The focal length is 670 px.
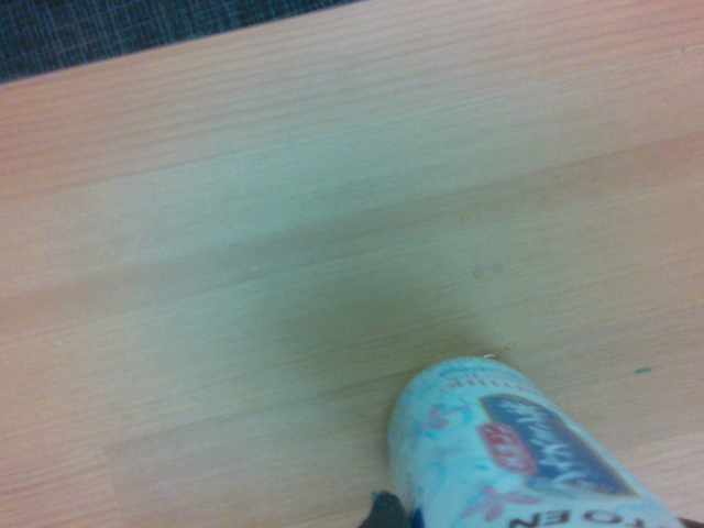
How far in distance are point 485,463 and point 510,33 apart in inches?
5.52

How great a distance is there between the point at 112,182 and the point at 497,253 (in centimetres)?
12.5

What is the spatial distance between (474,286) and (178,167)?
0.102 meters

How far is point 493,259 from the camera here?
21.6cm

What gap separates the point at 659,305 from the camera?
219 mm

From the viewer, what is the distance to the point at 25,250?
0.212 metres

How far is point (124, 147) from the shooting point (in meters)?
0.212

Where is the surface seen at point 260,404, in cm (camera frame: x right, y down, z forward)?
(-3.0, 4.7, 21.6)

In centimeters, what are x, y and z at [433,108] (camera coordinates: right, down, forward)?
(2.6, -4.8, 21.4)

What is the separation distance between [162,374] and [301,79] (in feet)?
0.342

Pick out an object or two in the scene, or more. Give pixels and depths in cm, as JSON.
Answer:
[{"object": "can", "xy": [518, 451], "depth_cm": 13.6}]

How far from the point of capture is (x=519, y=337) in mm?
217

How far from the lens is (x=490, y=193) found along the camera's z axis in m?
0.215

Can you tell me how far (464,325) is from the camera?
217 millimetres

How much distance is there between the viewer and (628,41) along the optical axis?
8.46 inches
